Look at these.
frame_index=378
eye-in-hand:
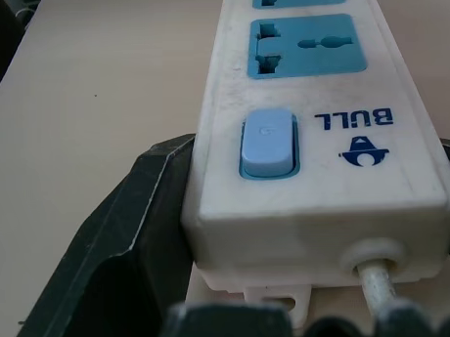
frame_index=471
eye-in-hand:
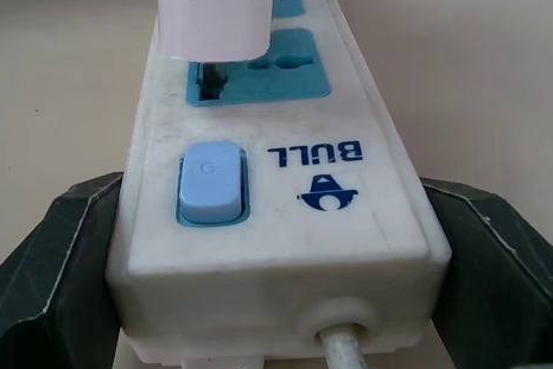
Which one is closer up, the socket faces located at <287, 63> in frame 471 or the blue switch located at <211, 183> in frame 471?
blue switch
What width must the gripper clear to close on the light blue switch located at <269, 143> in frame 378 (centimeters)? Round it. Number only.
1
